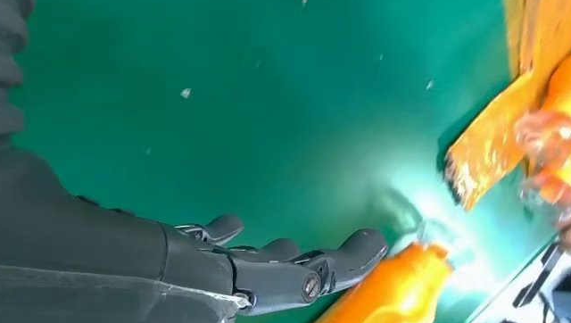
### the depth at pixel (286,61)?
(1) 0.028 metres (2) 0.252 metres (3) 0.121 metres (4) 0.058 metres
(2) 0.252 metres

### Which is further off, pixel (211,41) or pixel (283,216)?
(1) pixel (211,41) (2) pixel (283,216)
(2) pixel (283,216)

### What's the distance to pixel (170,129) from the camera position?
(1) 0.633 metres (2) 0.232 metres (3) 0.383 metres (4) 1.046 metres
(2) 0.232 metres

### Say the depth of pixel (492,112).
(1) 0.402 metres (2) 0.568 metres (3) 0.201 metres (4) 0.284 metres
(1) 0.402 metres

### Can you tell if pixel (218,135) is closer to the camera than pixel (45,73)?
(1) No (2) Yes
(1) No

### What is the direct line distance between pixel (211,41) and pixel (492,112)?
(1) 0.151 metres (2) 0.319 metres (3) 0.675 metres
(2) 0.319 metres

